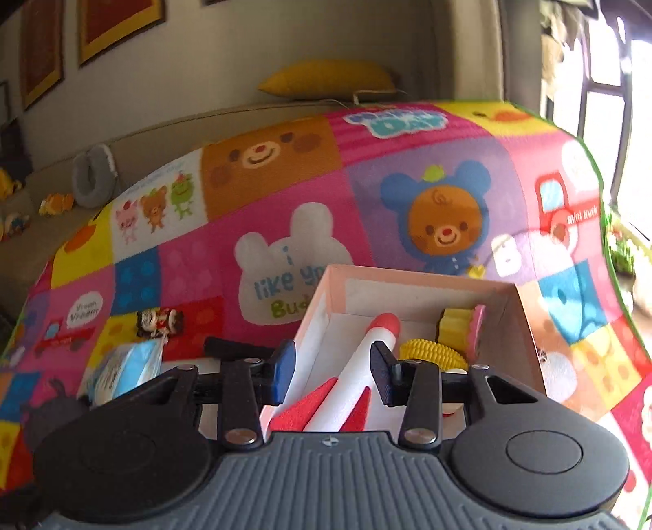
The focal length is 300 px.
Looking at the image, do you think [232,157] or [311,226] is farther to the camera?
[232,157]

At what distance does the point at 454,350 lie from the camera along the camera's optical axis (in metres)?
0.255

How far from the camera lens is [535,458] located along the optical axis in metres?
0.042

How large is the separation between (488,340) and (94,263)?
0.579 meters

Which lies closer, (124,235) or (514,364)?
(514,364)

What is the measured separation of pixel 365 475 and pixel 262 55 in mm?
1253

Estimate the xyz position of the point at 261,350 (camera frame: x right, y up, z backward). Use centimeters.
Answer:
(-6.7, -7.4, -28.7)

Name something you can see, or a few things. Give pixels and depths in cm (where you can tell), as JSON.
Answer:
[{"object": "yellow corn toy", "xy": [428, 353]}, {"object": "yellow cushion", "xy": [326, 80], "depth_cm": 74.8}]

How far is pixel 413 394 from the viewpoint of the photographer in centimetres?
7.5

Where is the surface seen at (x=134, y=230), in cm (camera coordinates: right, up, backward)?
(-30.2, 6.8, -39.8)

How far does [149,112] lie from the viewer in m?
1.038

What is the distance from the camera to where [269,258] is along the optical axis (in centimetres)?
36.2

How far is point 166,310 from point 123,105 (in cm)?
135.4

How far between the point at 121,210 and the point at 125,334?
0.212 metres

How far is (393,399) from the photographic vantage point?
9.8cm

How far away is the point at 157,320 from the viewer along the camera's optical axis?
1.028ft

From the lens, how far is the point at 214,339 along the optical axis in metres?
0.293

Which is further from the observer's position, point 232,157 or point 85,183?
point 85,183
